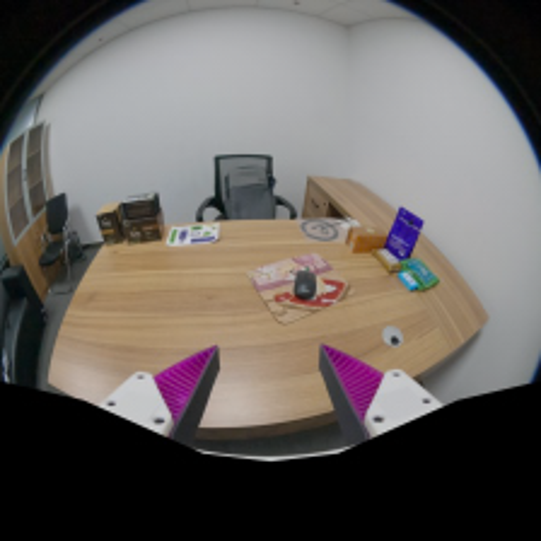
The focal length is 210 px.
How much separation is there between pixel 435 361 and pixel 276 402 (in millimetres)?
451

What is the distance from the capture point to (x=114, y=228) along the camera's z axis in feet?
2.060

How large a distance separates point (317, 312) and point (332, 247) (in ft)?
1.054

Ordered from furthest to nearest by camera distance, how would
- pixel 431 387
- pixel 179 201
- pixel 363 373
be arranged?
pixel 179 201 > pixel 431 387 > pixel 363 373

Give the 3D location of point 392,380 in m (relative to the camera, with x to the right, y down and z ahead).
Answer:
(0.067, 0.061, 0.090)

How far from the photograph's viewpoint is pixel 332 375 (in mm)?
117

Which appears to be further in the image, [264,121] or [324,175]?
[324,175]

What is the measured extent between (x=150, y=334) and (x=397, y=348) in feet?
1.984

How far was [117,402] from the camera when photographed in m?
0.061

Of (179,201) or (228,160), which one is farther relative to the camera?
(179,201)

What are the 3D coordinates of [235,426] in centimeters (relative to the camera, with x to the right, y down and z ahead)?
(-6.4, 28.2, 29.7)

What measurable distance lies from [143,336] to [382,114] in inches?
73.32

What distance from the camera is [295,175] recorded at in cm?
176.9

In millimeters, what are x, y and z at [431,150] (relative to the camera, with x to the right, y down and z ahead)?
(934, -692, 791)

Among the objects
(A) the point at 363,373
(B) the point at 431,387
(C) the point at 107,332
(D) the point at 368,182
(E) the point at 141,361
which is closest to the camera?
(A) the point at 363,373

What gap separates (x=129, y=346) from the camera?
14.97 inches

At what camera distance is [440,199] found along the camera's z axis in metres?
0.835

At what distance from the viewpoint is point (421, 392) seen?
2.74 inches

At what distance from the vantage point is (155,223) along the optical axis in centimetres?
65.8

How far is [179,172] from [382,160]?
5.415 feet

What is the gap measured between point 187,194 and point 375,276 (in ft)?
5.526

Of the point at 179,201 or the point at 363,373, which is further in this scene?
the point at 179,201

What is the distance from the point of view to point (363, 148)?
4.696 feet
